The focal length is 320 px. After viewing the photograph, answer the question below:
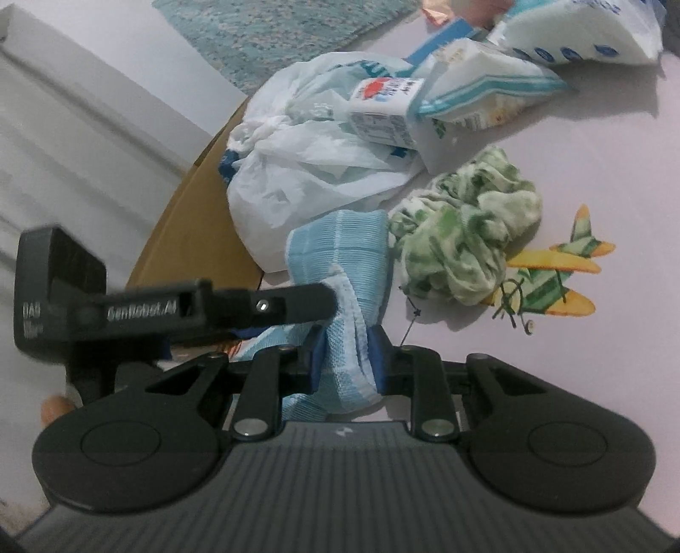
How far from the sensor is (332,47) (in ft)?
5.218

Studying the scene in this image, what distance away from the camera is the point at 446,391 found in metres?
0.071

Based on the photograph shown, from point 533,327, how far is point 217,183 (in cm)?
32.2

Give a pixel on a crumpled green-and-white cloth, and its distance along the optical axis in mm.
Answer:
(463, 246), 131 mm

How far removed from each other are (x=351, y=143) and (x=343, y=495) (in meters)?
0.226

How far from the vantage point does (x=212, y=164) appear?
0.323 m

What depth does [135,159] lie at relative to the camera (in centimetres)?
149.9

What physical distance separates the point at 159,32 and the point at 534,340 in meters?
2.471

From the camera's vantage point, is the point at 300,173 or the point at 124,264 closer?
the point at 300,173

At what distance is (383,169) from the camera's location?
0.221 m

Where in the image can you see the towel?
[340, 246]

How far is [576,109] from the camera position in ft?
0.437

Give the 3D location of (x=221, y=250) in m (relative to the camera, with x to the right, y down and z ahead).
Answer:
(-0.127, -0.014, 0.306)

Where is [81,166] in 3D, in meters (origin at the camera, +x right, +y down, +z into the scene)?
(-1.458, -0.540, 1.228)

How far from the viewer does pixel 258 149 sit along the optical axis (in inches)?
9.80

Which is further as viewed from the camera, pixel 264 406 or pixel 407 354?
pixel 407 354

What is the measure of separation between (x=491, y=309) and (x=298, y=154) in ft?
0.588

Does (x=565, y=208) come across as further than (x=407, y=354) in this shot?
Yes

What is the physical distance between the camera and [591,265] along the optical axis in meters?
0.104
